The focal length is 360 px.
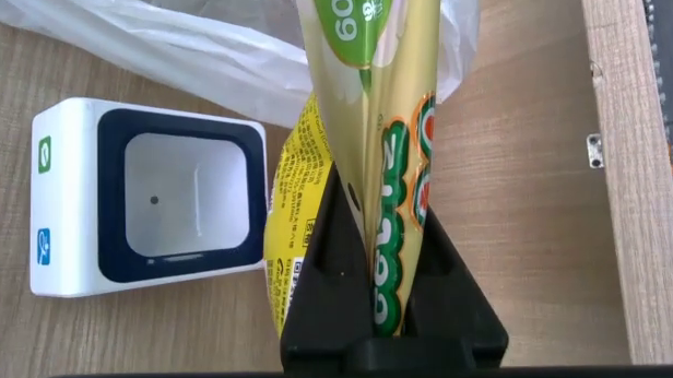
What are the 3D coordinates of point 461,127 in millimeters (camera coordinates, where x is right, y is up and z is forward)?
(137, 68, 385)

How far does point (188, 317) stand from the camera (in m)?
0.253

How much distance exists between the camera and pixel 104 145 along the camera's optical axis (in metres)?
0.173

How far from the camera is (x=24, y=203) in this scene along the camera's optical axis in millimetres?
190

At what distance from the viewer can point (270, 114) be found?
0.974 feet

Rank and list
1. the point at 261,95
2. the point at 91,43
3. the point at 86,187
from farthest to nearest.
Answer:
the point at 261,95, the point at 91,43, the point at 86,187

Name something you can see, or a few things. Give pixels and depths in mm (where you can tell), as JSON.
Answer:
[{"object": "bag", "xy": [205, 45], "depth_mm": 222}, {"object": "packet", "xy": [368, 110]}, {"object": "scanner", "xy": [151, 198]}]

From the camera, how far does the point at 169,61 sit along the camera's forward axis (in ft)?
0.765

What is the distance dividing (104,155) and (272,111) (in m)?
0.143

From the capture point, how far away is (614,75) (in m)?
0.181

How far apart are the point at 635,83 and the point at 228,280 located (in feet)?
0.937

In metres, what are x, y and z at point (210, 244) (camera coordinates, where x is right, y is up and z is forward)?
(-0.078, -0.034, 0.220)

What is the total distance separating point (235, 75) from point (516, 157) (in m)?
0.267

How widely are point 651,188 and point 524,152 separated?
17.4 cm

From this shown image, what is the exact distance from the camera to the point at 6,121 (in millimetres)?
186

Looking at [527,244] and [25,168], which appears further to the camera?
[527,244]

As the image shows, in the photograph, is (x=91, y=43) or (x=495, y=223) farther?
(x=495, y=223)

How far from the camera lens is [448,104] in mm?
400
